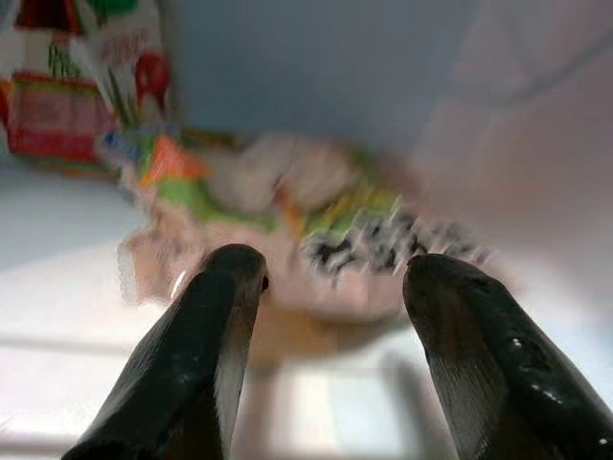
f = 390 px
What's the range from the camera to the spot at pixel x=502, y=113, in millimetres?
235 mm
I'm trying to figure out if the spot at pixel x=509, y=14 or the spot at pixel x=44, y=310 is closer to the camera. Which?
the spot at pixel x=44, y=310
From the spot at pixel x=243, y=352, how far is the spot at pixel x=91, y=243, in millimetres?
112 mm
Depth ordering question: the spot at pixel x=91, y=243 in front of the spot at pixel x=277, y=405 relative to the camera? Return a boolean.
false
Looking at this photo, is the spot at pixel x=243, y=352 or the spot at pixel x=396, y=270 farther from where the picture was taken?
the spot at pixel x=396, y=270
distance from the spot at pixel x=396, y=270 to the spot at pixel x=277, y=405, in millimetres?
64 mm
